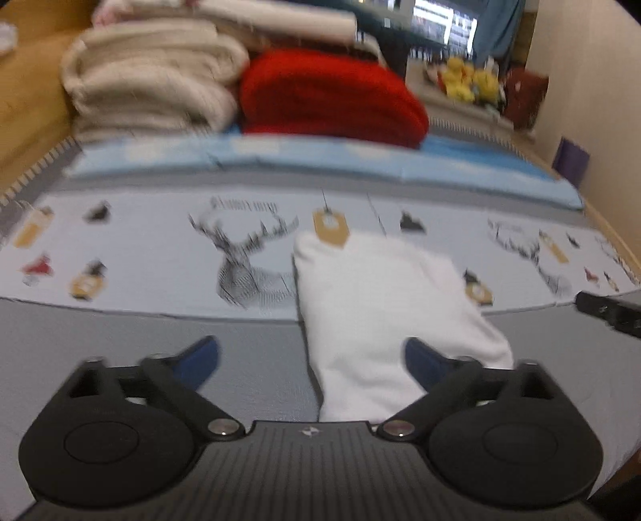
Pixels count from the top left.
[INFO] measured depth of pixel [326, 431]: 6.1 centimeters.
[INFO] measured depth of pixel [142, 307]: 33.8 centimeters.
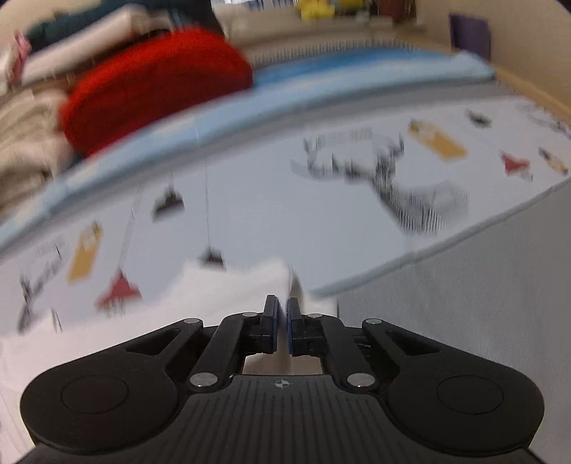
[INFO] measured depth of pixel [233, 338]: 7.9 centimeters.
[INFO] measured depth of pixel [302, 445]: 3.8 centimeters.
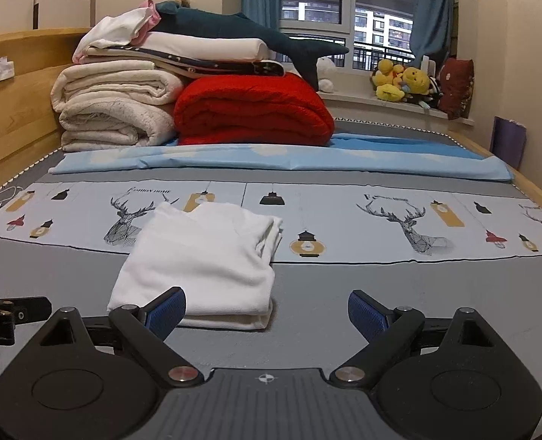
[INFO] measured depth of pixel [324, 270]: 45.4 centimeters.
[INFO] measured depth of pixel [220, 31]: 94.9 centimeters.
